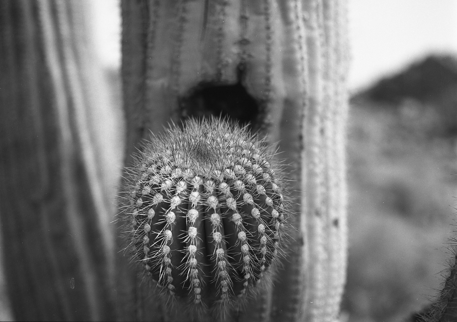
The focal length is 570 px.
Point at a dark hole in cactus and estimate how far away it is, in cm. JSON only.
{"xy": [222, 102], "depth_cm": 90.1}
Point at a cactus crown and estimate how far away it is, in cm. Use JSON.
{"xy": [205, 211], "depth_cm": 69.4}
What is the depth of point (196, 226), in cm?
68.6
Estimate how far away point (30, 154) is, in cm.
117.9
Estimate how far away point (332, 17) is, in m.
0.932
